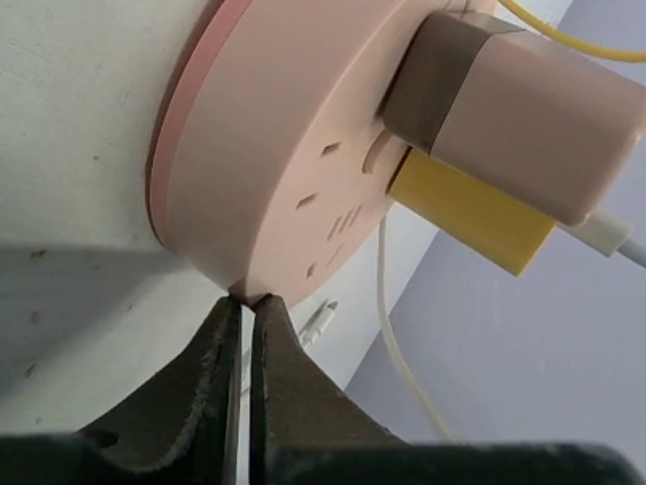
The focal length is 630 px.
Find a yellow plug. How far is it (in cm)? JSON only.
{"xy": [476, 213], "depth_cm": 16.1}
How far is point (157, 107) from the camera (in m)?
0.12
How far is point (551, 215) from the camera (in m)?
0.12
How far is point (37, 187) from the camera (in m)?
0.10
